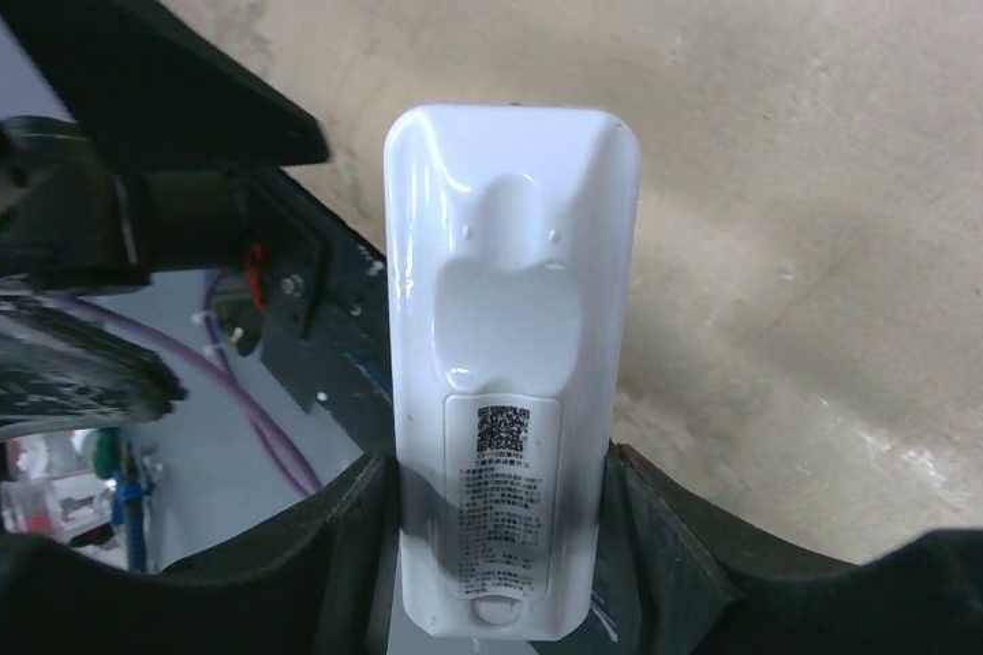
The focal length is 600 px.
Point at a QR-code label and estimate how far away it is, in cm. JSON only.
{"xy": [503, 422], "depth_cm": 12.3}
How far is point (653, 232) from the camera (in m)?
0.218
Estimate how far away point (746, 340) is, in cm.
20.2
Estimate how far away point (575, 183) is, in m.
0.106
